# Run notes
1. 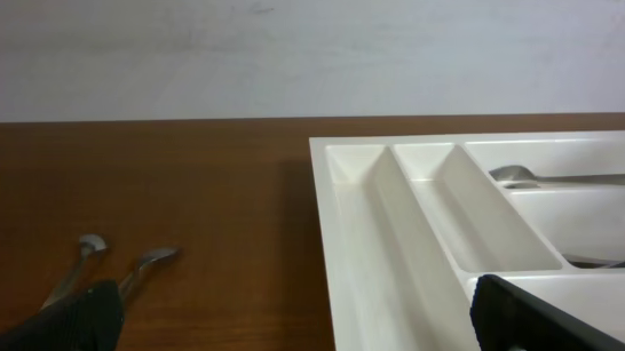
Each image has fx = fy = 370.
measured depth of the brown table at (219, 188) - 0.440 m
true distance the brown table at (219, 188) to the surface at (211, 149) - 0.102 m
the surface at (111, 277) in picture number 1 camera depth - 0.320 m
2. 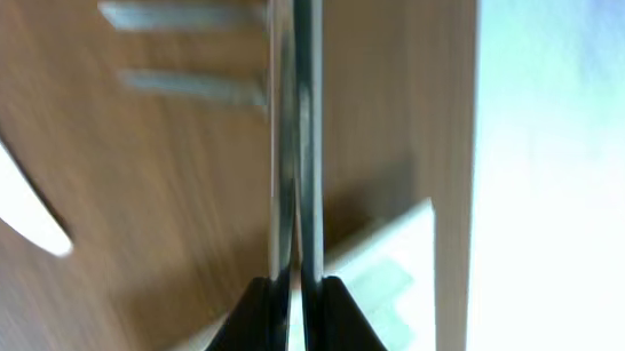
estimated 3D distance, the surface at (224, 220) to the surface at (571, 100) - 0.408 m
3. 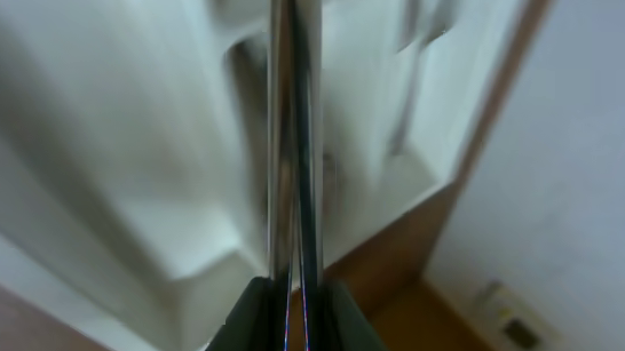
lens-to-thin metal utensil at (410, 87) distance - 0.322 m
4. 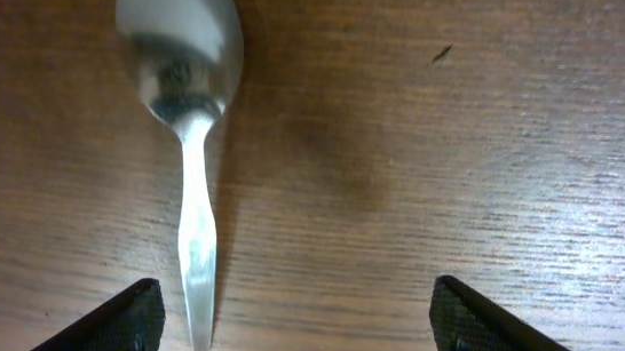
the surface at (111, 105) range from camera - 0.101 m
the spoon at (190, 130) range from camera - 0.092 m
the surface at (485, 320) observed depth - 0.071 m
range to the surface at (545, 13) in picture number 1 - 0.560 m
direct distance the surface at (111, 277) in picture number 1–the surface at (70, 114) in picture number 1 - 0.397 m
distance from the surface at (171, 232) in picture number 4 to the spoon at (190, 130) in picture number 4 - 0.043 m
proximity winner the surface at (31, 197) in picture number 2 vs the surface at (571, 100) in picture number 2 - The surface at (31, 197) in picture number 2
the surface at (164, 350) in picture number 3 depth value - 0.263 m
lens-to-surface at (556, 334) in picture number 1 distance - 0.068 m
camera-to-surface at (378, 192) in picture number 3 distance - 0.369 m
